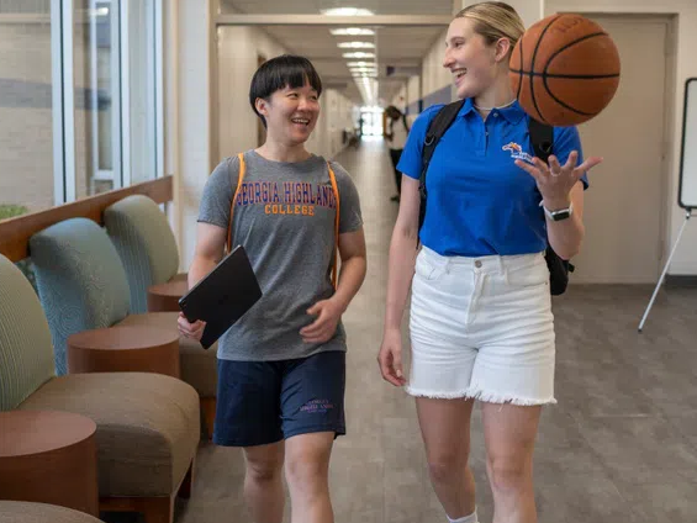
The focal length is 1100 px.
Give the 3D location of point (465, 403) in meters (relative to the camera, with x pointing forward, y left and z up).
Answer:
(2.86, -0.30, -0.37)

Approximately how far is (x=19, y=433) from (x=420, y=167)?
137cm

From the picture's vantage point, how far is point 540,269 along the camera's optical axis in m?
2.72

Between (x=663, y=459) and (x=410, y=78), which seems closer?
(x=663, y=459)

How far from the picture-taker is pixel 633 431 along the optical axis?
5.21 m

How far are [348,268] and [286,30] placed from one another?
22.2ft

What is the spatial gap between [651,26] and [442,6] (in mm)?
2097

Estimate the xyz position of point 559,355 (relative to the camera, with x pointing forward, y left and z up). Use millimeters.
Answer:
(6937, -1328, -595)

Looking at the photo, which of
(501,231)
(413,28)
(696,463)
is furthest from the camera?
(413,28)

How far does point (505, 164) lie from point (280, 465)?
3.47 ft

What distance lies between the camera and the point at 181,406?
3.81 meters

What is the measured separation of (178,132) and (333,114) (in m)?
18.5

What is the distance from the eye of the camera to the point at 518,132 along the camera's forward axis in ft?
8.73

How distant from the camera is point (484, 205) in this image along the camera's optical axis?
266 centimetres

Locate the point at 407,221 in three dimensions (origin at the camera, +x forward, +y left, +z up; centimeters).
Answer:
(289, -16, 11)

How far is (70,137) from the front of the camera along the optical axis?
6.02 metres

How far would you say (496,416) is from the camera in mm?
2728

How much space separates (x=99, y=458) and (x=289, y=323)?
101cm

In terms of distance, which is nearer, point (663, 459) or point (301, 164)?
point (301, 164)

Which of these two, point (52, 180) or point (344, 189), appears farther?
point (52, 180)

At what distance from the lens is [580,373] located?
6.46 metres

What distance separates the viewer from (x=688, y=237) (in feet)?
33.0

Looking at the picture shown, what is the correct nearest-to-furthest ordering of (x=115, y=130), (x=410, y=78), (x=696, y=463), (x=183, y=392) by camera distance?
1. (x=183, y=392)
2. (x=696, y=463)
3. (x=115, y=130)
4. (x=410, y=78)
